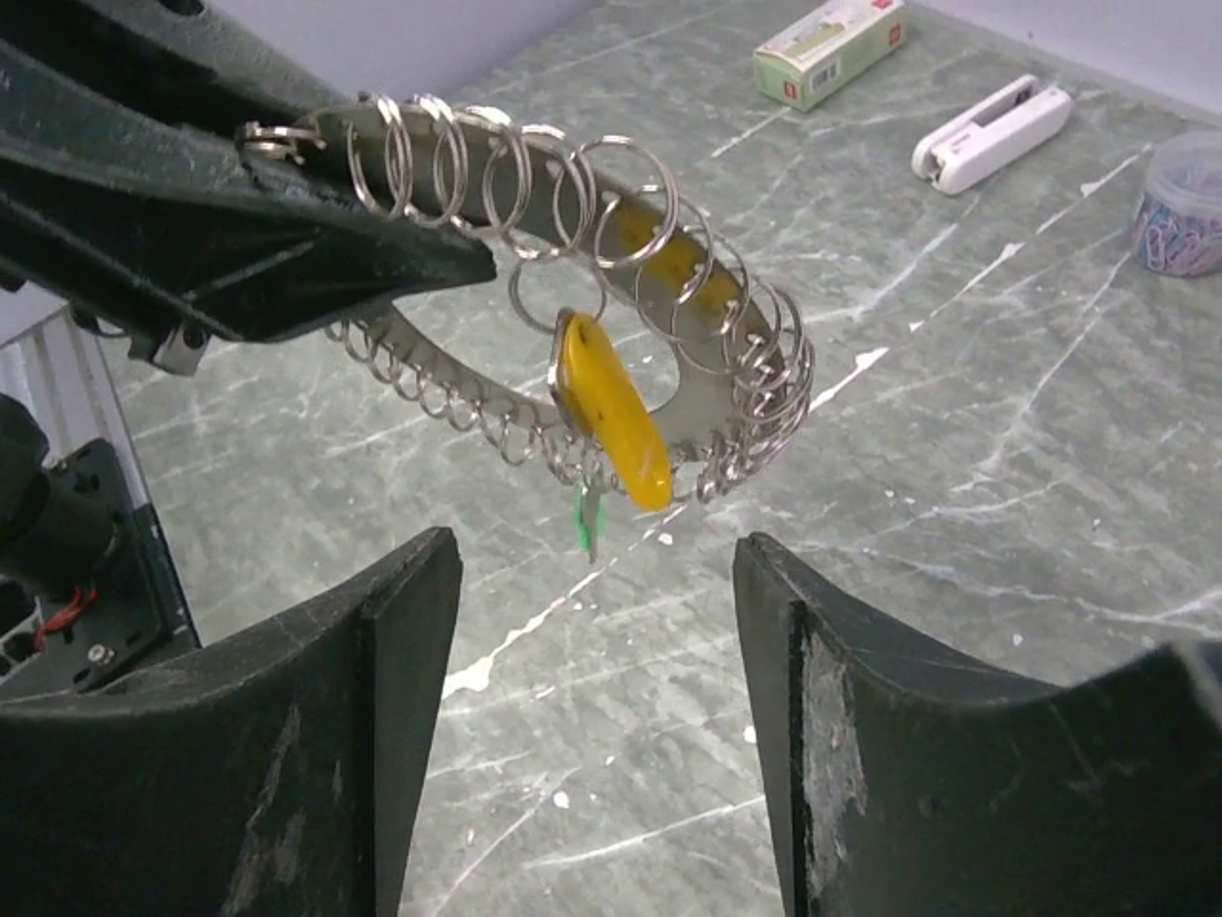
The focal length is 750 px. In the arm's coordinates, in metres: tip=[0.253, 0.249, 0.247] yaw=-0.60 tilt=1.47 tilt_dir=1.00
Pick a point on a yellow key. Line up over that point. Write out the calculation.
Yellow key: pixel (596, 386)
Spot straight below the gripper: (739, 768)
Error right in the picture ≈ 0.002 m
Error up in the picture ≈ 0.024 m
Picture right, in the arm's axes = (cos(yaw), sin(yaw)) = (cos(-0.60), sin(-0.60)) = (0.825, -0.565)
Picture up, in the arm's axes = (-sin(yaw), cos(yaw)) = (0.565, 0.825)
Move = error right × picture right + error up × picture up = 0.002 × (0.825, -0.565) + 0.024 × (0.565, 0.825) = (0.015, 0.019) m
Target = tip + move = (0.253, 0.249) + (0.015, 0.019) = (0.268, 0.268) m
Distance to move = √(0.015² + 0.019²) = 0.024 m
Lined up to begin with (within 0.02 m)? 0.024 ≥ 0.02, so no
